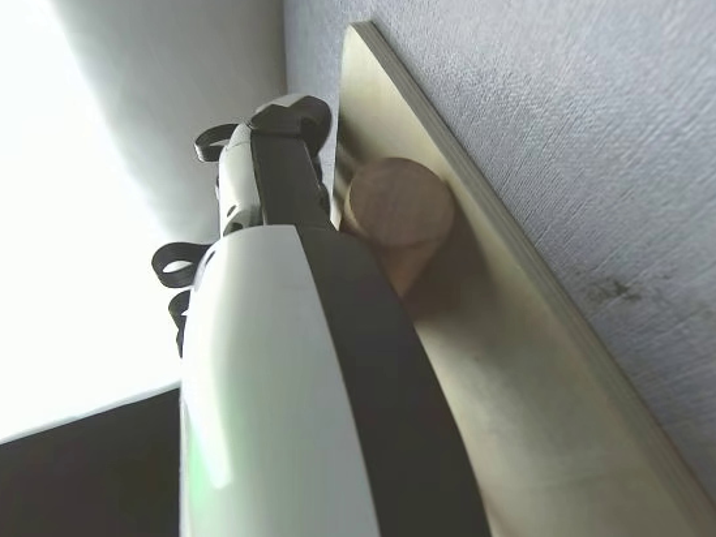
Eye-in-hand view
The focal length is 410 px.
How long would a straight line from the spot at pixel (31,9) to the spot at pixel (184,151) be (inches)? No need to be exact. Just about 4 in.
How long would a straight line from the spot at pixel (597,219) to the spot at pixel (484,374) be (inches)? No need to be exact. Just about 2 in.
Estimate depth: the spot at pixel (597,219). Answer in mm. It's about 75 mm away.
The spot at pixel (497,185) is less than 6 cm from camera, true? no
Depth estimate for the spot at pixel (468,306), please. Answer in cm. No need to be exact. Roughly 11 cm from the viewpoint.
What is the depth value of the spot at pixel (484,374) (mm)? It's about 117 mm away.
